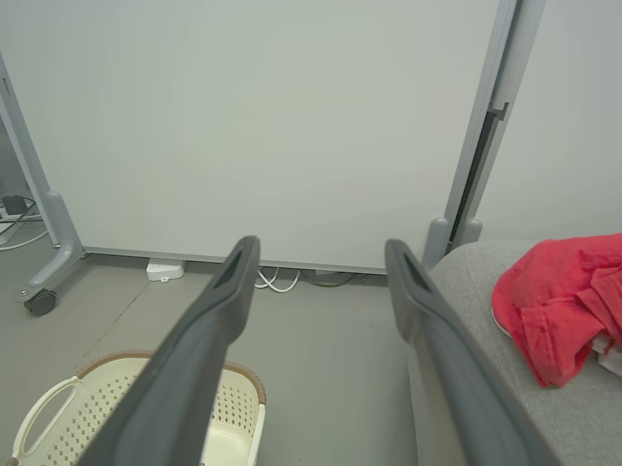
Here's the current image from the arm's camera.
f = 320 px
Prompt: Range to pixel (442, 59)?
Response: Around 55.6 centimetres

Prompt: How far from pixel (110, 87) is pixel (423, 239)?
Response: Around 76.0 centimetres

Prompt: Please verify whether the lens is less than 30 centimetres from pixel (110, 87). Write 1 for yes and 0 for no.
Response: 0

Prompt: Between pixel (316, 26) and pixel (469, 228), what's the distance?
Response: Around 54.0 centimetres

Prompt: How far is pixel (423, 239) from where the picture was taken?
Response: Around 76.4 centimetres

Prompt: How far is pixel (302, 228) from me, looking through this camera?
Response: Around 78.1 centimetres

